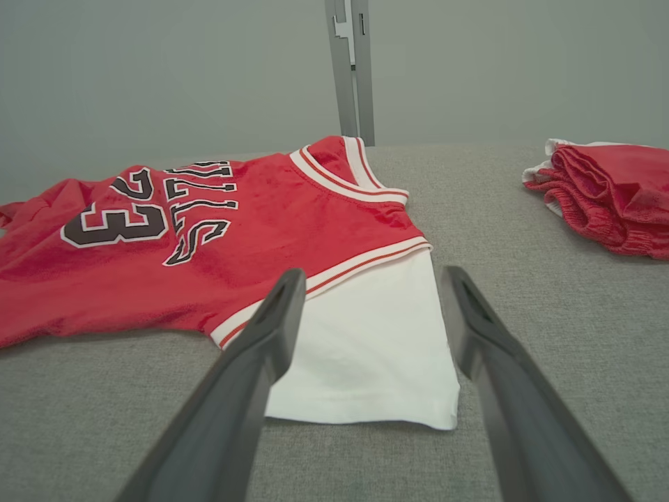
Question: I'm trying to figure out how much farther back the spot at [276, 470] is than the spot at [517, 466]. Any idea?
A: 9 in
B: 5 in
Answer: B

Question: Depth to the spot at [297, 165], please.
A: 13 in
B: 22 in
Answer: A

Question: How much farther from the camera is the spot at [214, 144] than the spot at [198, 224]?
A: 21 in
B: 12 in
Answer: A

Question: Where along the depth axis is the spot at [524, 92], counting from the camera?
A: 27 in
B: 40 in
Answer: A

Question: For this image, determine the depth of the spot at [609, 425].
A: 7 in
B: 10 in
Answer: A

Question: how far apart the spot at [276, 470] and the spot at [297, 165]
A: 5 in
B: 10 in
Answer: B

